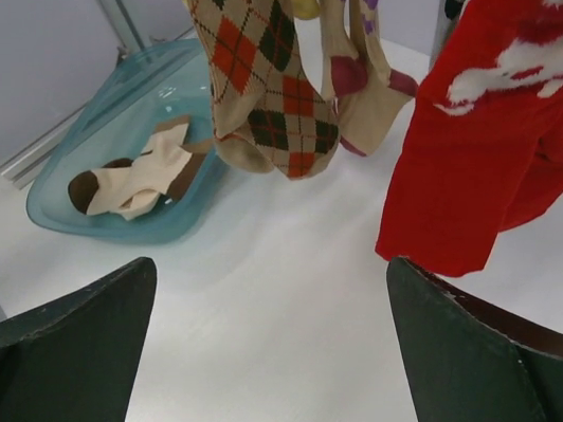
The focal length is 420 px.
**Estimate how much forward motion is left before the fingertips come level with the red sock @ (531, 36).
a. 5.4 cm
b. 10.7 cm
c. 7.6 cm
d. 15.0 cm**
a.

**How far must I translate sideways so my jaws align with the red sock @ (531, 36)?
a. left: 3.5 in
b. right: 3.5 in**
b.

